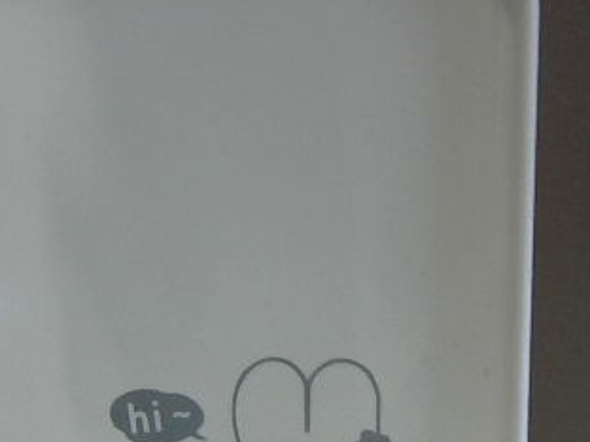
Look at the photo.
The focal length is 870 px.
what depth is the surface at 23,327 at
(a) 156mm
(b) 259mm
(b) 259mm
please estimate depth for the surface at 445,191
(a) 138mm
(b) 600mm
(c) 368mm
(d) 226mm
(d) 226mm
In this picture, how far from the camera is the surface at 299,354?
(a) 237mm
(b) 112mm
(a) 237mm
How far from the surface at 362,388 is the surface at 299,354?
19mm
